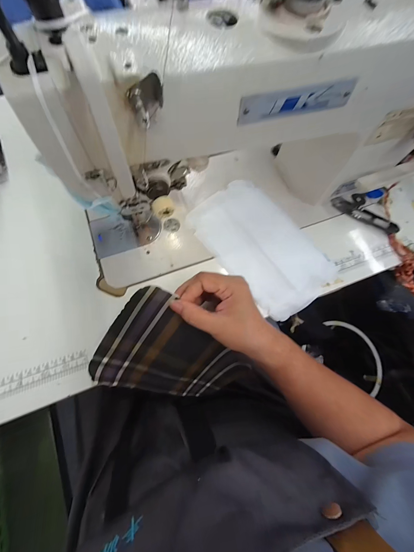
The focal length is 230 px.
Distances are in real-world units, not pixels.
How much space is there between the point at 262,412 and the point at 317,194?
0.349 meters

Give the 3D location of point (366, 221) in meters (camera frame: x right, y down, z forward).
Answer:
(0.257, -0.088, 0.372)

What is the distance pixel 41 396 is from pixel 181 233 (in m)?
0.269

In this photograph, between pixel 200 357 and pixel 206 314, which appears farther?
pixel 200 357

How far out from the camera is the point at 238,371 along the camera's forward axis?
0.361 m

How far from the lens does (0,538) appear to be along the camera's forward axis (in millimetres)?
401

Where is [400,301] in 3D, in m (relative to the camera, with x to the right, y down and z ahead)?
(0.530, 0.070, 0.634)

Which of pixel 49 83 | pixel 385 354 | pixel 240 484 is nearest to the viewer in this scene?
pixel 49 83

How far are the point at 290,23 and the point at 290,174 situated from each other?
22.7cm

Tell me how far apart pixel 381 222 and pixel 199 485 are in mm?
420

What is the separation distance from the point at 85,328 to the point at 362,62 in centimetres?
39.2

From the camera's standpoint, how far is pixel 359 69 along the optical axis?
19.1 centimetres

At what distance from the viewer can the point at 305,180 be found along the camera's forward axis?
1.180ft

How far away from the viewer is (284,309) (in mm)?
322

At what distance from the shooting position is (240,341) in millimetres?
255

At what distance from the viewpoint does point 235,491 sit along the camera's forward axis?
0.591 ft

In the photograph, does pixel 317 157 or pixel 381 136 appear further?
pixel 317 157

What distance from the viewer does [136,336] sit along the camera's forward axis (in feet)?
0.882

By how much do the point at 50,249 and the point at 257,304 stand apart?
0.304 meters

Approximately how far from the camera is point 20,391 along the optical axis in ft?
0.892

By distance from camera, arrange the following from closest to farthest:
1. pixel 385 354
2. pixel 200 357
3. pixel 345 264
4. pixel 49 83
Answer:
pixel 49 83 → pixel 200 357 → pixel 345 264 → pixel 385 354

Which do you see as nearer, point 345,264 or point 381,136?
point 381,136

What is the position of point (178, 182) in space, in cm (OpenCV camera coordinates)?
(-4.0, -13.3, 32.8)
